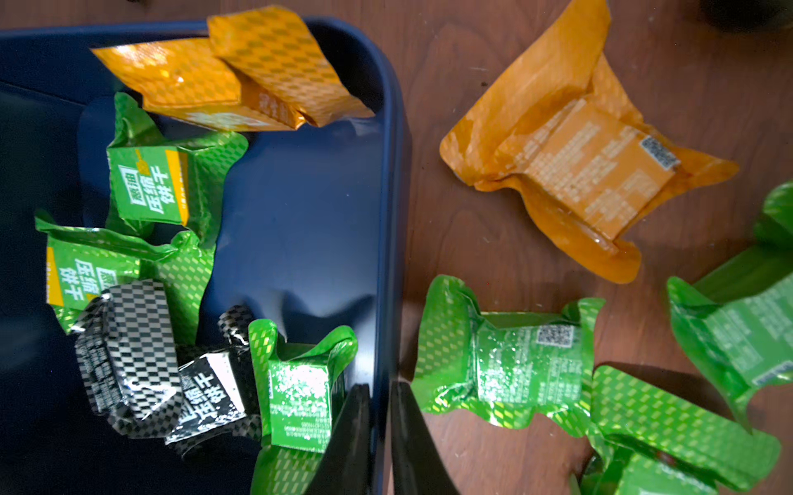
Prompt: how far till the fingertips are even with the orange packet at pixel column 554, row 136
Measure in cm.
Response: 4.7 cm

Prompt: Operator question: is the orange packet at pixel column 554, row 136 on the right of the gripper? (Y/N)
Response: Y

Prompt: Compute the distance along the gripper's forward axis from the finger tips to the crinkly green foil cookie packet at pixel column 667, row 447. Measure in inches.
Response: 0.2 in

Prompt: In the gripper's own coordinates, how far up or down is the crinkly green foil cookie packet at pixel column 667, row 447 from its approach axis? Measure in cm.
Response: Down: 3.3 cm

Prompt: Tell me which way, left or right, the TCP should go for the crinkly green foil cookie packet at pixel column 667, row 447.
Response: Right

